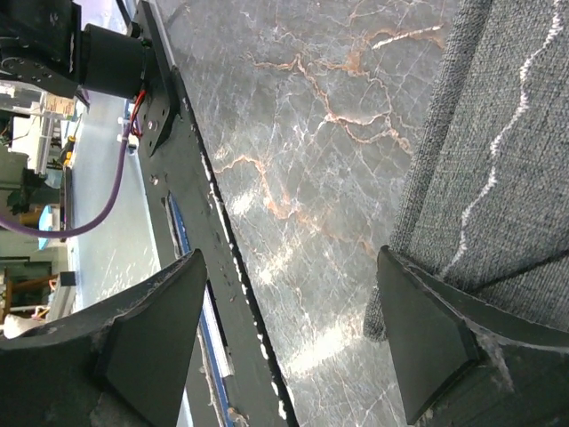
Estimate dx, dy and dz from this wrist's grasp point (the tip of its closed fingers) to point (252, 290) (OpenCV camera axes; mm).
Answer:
(-23, 31, 92)

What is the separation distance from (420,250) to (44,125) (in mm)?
1279

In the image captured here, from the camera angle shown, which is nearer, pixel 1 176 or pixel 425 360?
pixel 425 360

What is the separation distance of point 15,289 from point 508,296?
20.153 ft

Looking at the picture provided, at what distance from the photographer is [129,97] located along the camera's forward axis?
405 millimetres

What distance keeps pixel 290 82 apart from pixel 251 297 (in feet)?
0.43

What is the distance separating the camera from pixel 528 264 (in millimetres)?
111

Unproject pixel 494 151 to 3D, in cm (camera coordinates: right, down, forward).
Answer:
(6.4, -1.9, 11.5)

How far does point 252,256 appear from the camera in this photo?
242 mm

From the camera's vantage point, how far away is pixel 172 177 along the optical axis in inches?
13.78

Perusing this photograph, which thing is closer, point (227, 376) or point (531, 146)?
point (531, 146)

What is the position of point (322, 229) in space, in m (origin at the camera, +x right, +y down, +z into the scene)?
(0.019, 0.008, 0.193)

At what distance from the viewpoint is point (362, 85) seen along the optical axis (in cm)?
17.6

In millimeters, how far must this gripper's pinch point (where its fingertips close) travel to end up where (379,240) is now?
41

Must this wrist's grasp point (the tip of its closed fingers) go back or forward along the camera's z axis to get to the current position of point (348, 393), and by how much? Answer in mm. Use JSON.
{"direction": "forward", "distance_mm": 22}

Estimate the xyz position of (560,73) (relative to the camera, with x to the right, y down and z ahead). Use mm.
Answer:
(77, -39, 104)

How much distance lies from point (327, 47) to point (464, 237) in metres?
0.12

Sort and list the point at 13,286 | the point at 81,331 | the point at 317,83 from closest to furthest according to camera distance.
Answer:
the point at 81,331
the point at 317,83
the point at 13,286

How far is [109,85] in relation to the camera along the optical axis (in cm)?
38.4

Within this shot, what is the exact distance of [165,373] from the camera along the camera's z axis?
0.10 m

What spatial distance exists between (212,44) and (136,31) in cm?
18.0

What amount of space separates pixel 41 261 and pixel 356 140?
6262mm

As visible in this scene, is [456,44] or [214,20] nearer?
[456,44]

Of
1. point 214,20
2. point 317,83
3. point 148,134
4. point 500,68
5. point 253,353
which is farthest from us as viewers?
point 148,134

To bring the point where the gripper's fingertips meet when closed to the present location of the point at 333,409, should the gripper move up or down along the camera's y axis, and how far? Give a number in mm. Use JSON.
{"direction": "down", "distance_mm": 75}

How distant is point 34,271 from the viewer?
5.25 metres

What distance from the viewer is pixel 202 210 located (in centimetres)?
30.3
